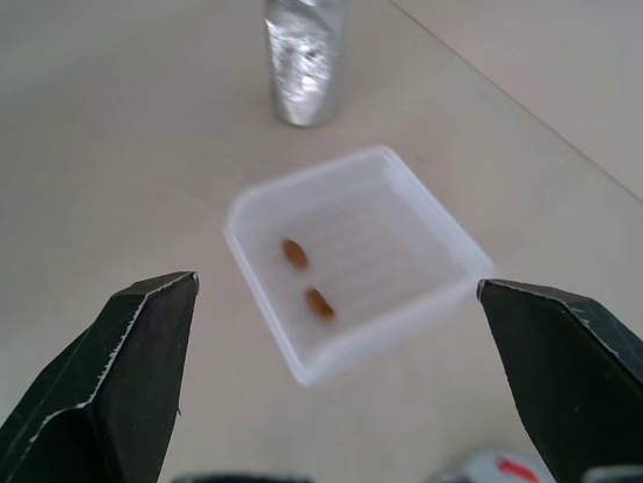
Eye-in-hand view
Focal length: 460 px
the depth at the surface at (x=289, y=457)? Answer in inches. A rough figure will do. 8 inches
Where along the depth axis is the surface at (x=370, y=115), counting from the camera? Answer in inches. A rough figure will do. 14 inches
For this image, determine the depth of the surface at (x=612, y=454). Answer in inches. A rough figure will do. 3 inches
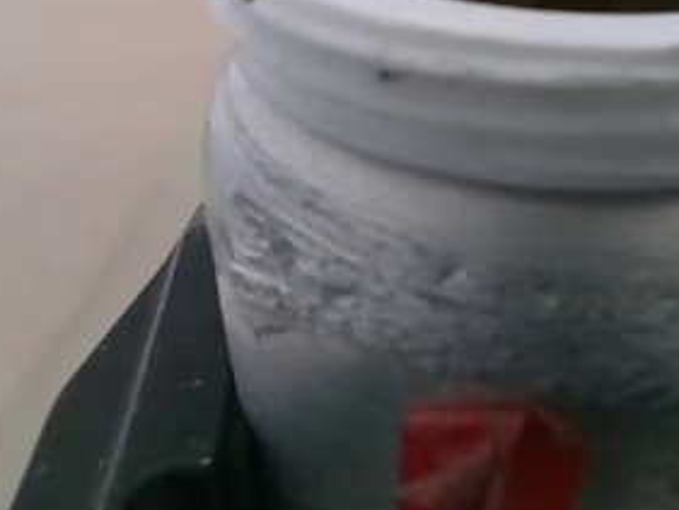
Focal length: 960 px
the depth at the surface at (x=187, y=356)? Answer in inches. A rough figure will do. 3 inches
Where along the depth axis is the surface at (x=530, y=201), counting from the camera? Answer in inches. A rough figure will do. 2 inches
For this image, determine the depth of the surface at (x=670, y=453). Answer in inches. A rough figure will do. 2 inches
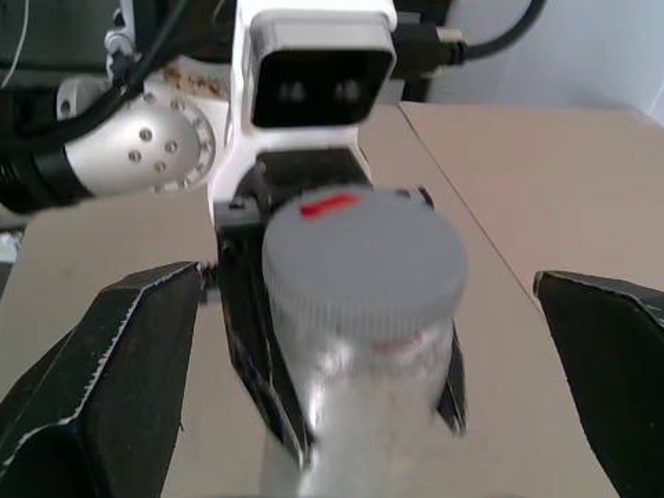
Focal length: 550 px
the depth at the surface at (x=154, y=363)? Answer in inches. A rough figure will do. 3 inches
Where along the depth axis is the surface at (x=238, y=353), counting from the camera? Answer in inches. A rough figure will do. 6 inches
For this image, determine the depth of the surface at (x=136, y=122). Answer in inches. A rough figure will do. 9 inches
